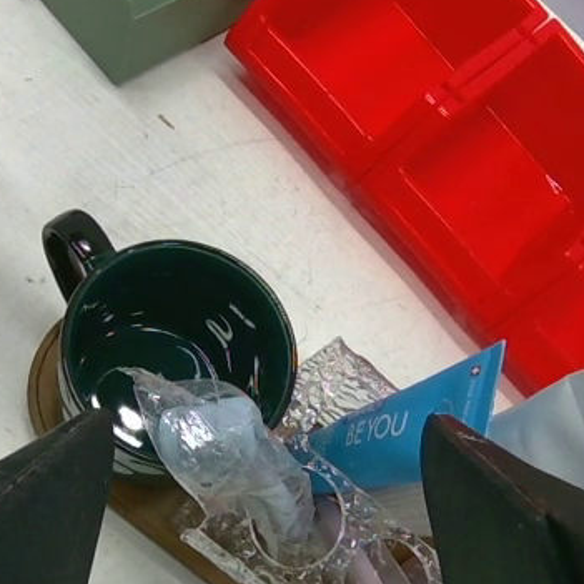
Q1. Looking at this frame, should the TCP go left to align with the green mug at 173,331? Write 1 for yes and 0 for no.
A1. 1

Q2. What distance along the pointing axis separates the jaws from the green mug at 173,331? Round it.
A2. 0.13 meters.

